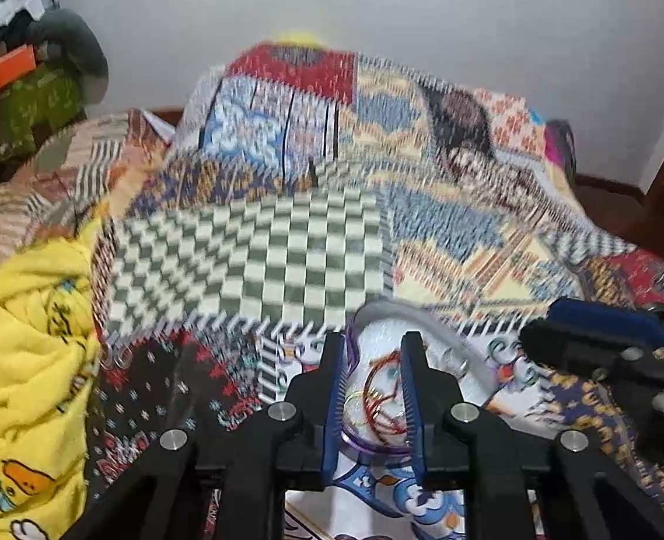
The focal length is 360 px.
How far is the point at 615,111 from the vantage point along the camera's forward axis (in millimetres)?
1289

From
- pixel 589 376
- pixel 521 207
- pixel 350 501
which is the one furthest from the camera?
pixel 521 207

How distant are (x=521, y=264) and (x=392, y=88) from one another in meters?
0.510

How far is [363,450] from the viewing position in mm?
169

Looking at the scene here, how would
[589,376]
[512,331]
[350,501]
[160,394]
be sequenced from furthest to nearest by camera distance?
[512,331] > [160,394] > [350,501] > [589,376]

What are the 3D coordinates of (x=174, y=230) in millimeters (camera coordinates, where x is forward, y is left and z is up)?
(308, 146, 35)

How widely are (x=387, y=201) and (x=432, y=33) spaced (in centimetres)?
124.6

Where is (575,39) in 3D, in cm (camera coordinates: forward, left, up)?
(106.7, -104.5, 102.3)

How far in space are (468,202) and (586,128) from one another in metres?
1.657

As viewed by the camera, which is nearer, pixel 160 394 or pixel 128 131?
pixel 160 394

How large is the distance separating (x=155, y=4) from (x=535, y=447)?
1.628 metres

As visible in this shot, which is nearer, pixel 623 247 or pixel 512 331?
pixel 512 331

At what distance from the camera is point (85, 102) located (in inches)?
49.81

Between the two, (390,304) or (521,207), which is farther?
(521,207)

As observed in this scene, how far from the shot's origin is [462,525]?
154 mm

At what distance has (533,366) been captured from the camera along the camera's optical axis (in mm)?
236

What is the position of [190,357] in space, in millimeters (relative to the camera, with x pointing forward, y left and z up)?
(219, 94, -58)

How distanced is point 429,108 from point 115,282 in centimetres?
60.9

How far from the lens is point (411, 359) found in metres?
0.104

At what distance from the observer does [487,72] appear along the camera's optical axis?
1254 millimetres

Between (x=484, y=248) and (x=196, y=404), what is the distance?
255mm

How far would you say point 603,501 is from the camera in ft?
0.147

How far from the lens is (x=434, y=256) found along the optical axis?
0.911ft
